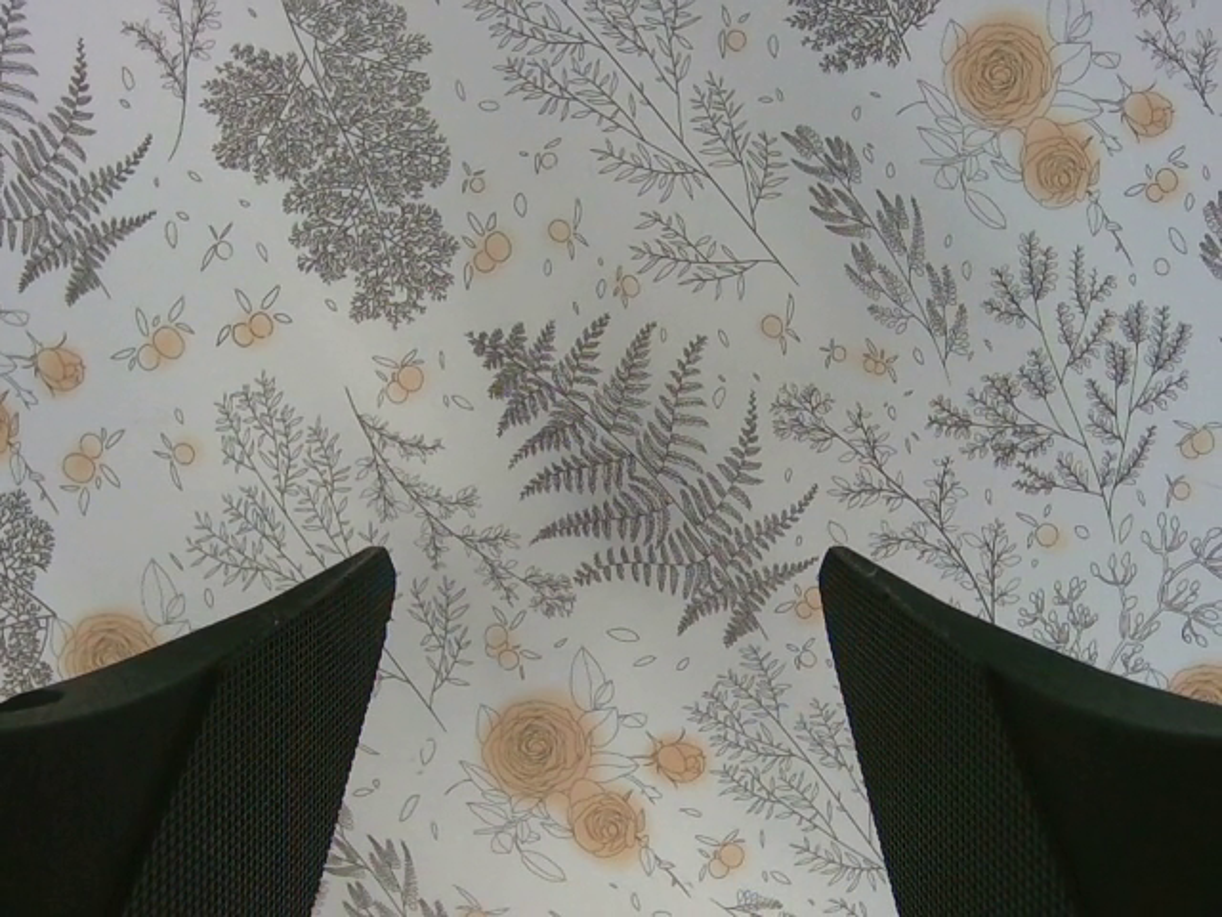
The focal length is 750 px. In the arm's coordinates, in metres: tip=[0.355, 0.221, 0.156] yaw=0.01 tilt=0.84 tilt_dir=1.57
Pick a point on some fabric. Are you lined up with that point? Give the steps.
Fabric: pixel (600, 306)
Where the gripper would land if lowered straight down: (607, 506)
Gap right in the picture ≈ -0.002 m
Gap up in the picture ≈ 0.076 m
Picture right, in the arm's axes = (cos(yaw), sin(yaw)) = (cos(0.01), sin(0.01)) = (1.000, 0.010)
Picture up, in the arm's axes = (-sin(yaw), cos(yaw)) = (-0.010, 1.000)
Move = gap right × picture right + gap up × picture up = -0.002 × (1.000, 0.010) + 0.076 × (-0.010, 1.000) = (-0.003, 0.076) m
Goal = tip + move = (0.355, 0.221) + (-0.003, 0.076) = (0.352, 0.297) m
Length of the move = √((-0.003)² + 0.076²) = 0.076 m
Lined up (within 0.02 m)? 0.076 ≥ 0.02, so no
